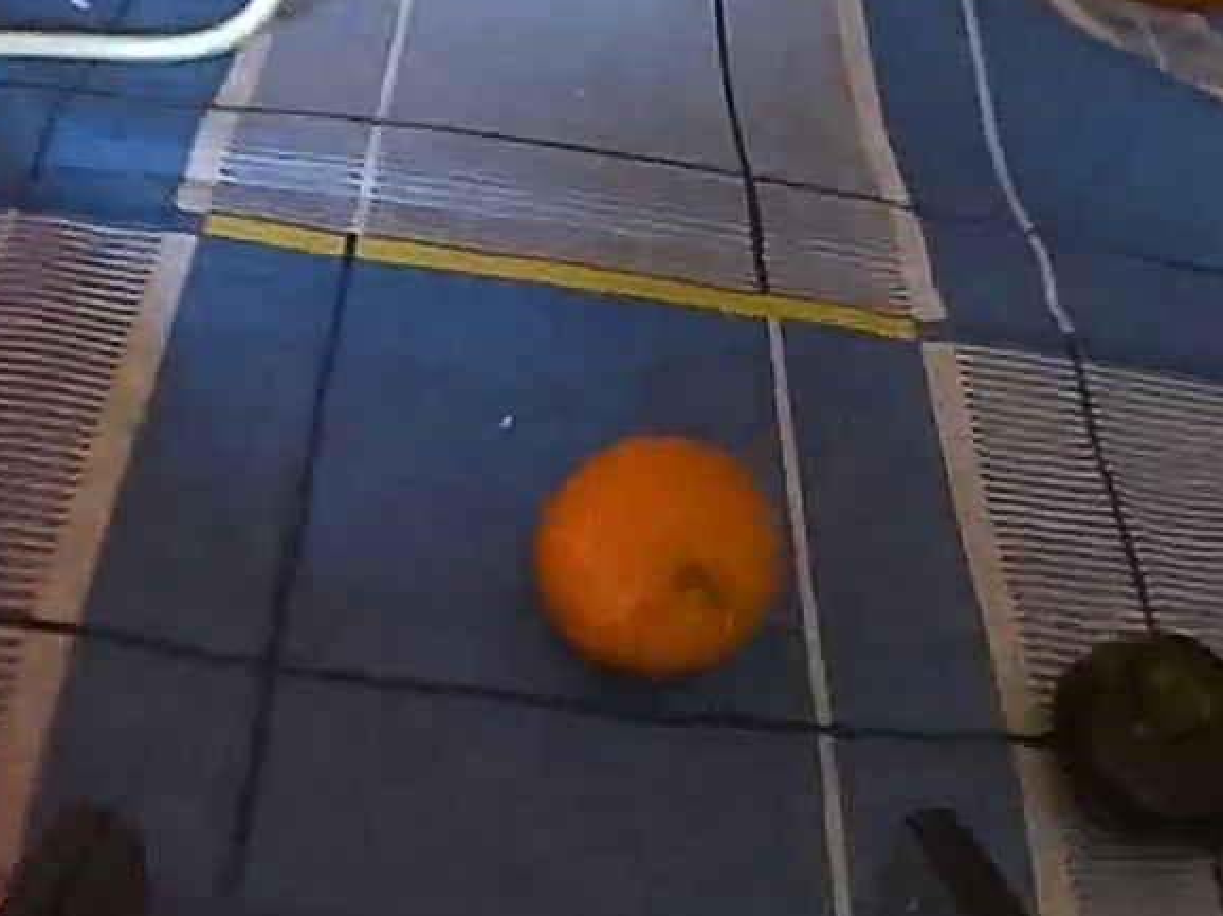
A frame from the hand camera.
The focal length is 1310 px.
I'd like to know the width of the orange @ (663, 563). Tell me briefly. About 1.6 inches across.
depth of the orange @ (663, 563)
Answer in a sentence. That's 7.9 inches.
